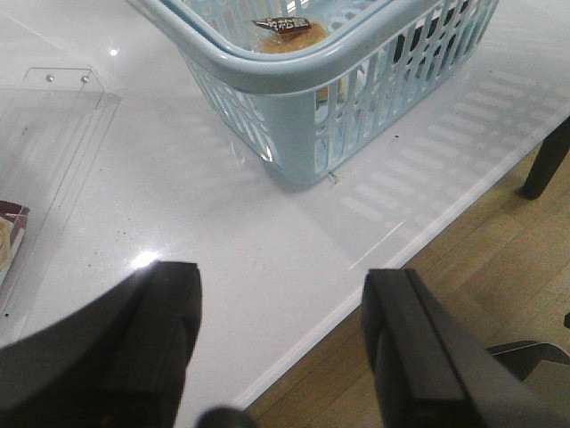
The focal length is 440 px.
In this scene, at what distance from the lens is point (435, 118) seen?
0.433 meters

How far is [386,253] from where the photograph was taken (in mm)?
371

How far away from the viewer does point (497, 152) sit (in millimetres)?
407

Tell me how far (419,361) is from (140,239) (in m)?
0.366

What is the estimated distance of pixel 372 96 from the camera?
354 mm

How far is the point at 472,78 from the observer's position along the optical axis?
452mm

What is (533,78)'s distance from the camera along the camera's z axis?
0.443 m

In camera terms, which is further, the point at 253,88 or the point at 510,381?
the point at 253,88

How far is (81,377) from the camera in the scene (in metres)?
0.071

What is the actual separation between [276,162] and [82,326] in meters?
0.314

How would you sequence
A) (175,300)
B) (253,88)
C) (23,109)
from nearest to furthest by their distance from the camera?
(175,300)
(253,88)
(23,109)

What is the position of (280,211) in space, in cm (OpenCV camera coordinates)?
(-0.5, 1.6, 40.3)

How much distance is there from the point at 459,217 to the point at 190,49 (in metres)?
0.263

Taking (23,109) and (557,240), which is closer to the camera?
(23,109)

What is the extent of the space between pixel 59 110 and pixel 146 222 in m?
0.198

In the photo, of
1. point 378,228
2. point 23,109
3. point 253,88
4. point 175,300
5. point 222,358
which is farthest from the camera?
point 23,109

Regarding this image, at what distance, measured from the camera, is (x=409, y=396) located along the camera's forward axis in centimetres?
7.4

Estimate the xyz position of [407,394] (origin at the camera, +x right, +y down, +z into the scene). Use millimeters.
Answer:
(21, 34, 75)

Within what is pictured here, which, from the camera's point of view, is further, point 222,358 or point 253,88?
point 222,358

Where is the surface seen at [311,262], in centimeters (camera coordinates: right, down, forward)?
(2.2, 5.9, 37.5)

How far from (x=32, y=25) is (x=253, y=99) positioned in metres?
0.454

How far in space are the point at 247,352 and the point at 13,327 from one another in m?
0.207

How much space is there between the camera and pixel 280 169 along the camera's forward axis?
0.397 metres
